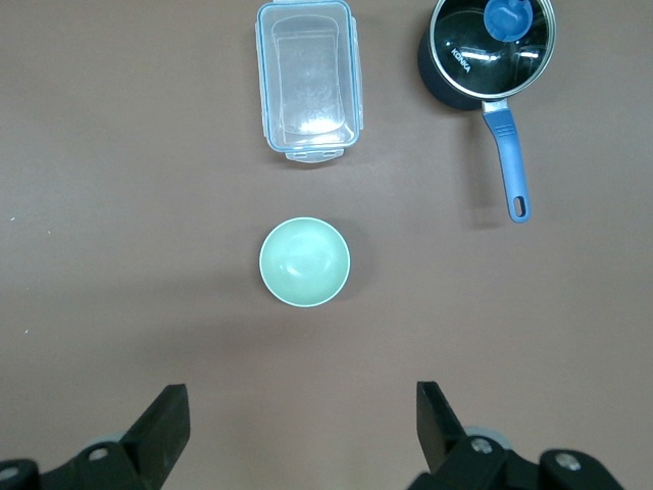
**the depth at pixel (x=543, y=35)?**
546 mm.

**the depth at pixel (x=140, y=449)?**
114 mm.

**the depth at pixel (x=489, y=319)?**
653 mm.

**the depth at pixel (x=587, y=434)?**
676 mm.

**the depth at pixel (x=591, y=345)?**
660 mm.

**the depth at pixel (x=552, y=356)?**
661 mm.

